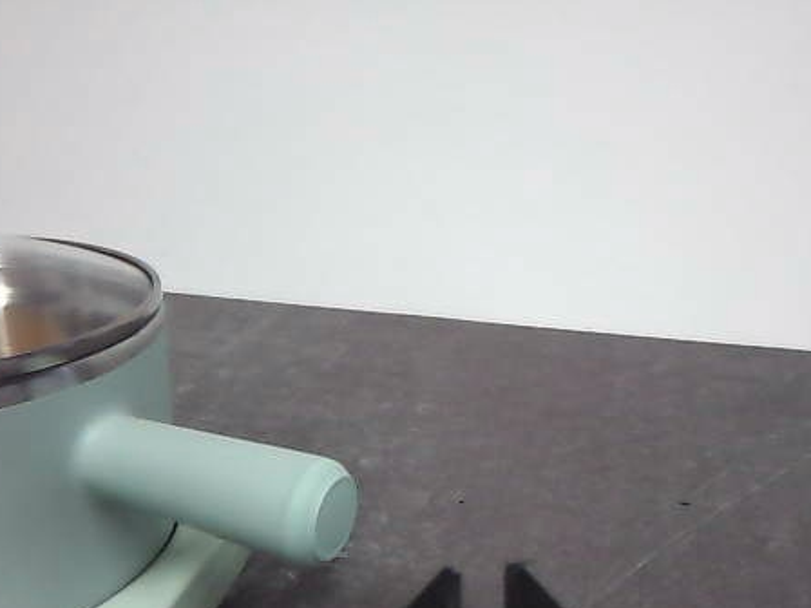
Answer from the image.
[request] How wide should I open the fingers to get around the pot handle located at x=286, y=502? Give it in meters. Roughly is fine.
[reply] Maybe 0.03 m.
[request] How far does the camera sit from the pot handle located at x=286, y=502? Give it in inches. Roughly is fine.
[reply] 9 in.
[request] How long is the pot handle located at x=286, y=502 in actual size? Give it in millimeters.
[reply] Maybe 86 mm.
